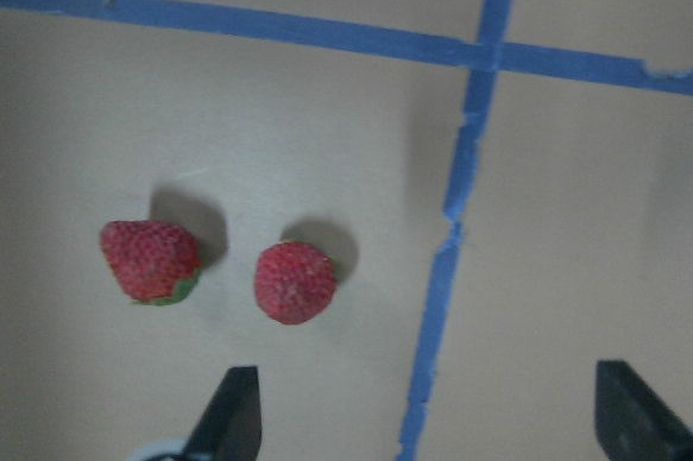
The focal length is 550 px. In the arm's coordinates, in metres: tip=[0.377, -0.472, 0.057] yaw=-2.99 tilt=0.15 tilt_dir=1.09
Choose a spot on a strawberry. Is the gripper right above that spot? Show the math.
Strawberry: at (151, 256)
Where the gripper would land: (427, 287)
Error right in the picture ≈ -0.099 m
Error up in the picture ≈ 0.022 m
Picture right, in the arm's axes = (cos(yaw), sin(yaw)) = (cos(-2.99), sin(-2.99)) = (-0.989, -0.151)
Picture up, in the arm's axes = (-sin(yaw), cos(yaw)) = (0.151, -0.989)
Move = error right * picture right + error up * picture up = -0.099 * (-0.989, -0.151) + 0.022 * (0.151, -0.989) = (0.101, -0.007) m
Target = tip + move = (0.377, -0.472) + (0.101, -0.007) = (0.478, -0.479) m
Length of the move = sqrt(0.101^2 + (-0.007)^2) = 0.101 m
Lined up (within 0.02 m)? 0.101 >= 0.02, so no
